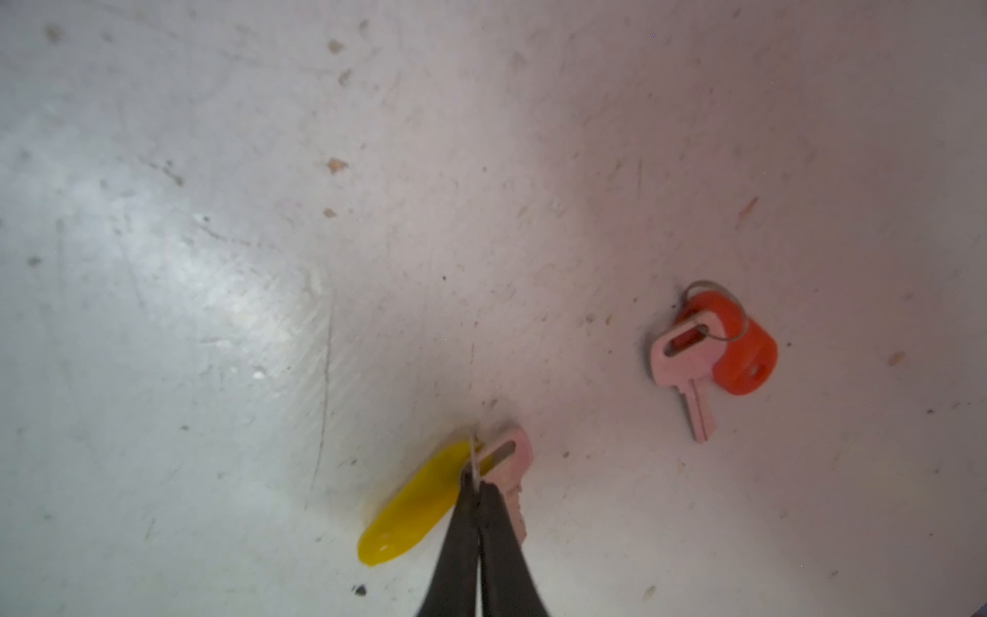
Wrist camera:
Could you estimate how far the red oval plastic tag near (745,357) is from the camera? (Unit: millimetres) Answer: 116 mm
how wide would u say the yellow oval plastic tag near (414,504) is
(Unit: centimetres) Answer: 1.4 cm
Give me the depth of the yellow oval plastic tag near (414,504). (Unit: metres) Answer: 0.101 m
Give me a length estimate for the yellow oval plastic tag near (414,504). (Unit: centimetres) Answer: 4.5 cm
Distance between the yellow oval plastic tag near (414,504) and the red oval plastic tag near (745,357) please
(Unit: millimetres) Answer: 117 mm
